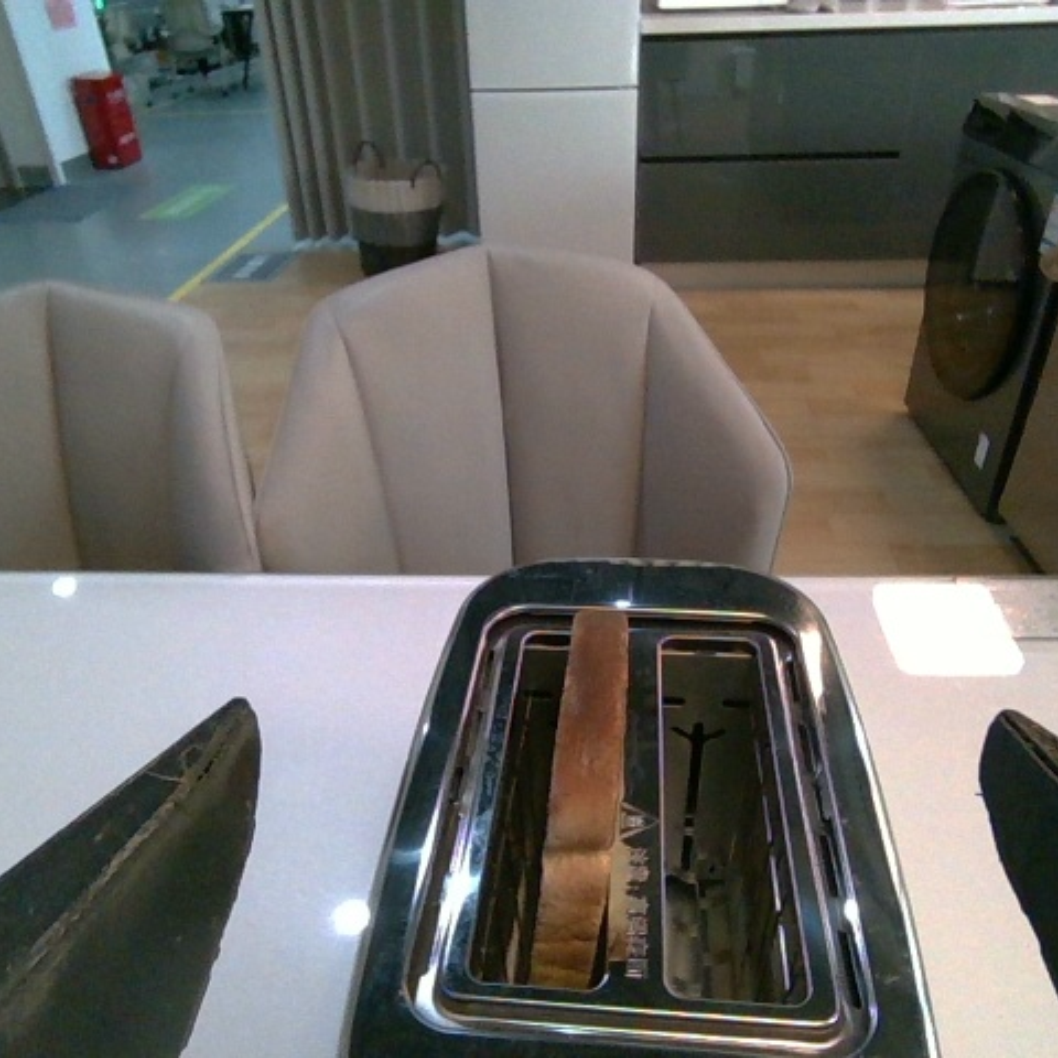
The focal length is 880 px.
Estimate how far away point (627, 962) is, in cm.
23.0
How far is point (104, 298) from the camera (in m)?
0.815
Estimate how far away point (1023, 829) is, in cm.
9.2
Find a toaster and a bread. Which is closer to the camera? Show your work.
Toaster: at (635, 818), depth ≈ 26.8 cm
Bread: at (580, 796), depth ≈ 23.9 cm
Compare the depths: 23.9 < 26.8
Closer: bread
